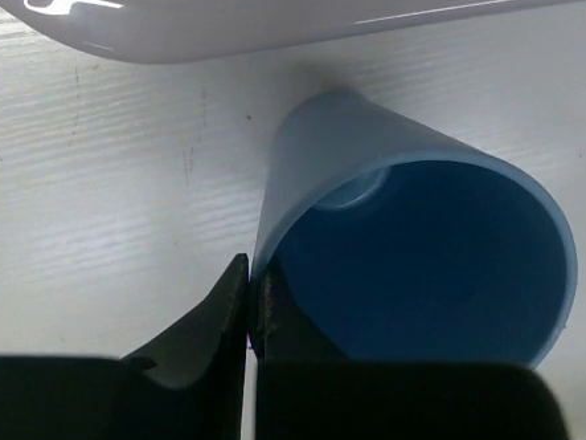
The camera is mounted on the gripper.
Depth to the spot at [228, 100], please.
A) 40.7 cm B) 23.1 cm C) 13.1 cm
B
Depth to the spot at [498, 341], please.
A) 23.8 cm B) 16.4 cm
B
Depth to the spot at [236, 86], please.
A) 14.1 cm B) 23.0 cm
B
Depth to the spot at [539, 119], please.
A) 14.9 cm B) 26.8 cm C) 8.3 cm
B
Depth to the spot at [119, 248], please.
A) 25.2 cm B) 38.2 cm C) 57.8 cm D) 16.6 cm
A
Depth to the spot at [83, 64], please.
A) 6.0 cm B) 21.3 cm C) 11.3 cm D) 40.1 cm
B
